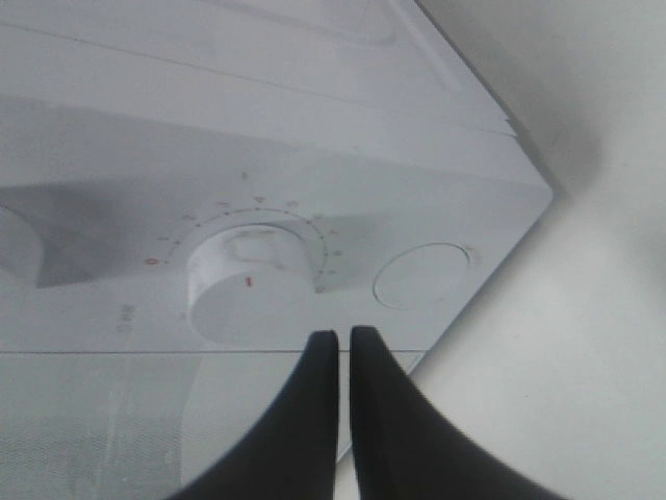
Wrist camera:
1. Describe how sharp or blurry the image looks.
The image looks slightly soft and hazy, with low contrast.
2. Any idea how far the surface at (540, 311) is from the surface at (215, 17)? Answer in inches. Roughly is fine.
That's roughly 6 in.
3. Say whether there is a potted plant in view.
No, there is no potted plant in view.
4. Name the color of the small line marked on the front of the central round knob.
Red
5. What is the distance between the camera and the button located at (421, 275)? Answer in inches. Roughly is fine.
Estimated at 7 in.
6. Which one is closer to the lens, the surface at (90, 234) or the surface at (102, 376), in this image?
Going with the surface at (90, 234).
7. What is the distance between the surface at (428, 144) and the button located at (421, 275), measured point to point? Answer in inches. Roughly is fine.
2 in or so.
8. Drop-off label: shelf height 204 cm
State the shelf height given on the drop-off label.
The shelf height on the label is 204 cm.
